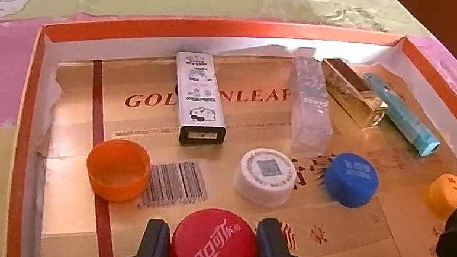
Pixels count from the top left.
To reach where the orange-rimmed cardboard tray seen at (219, 31) sits, must the orange cap seen at (118, 169) move closer to the camera or farther from the camera?
Answer:
farther
Should the orange cap seen at (118, 169) be slid right or left to be centred horizontally, assuming the camera doesn't move?
Answer:
right
Someone wants to drag the blue cap seen at (351, 180) to the white lighter. Do they drag it right or left in the picture?
Answer:
left
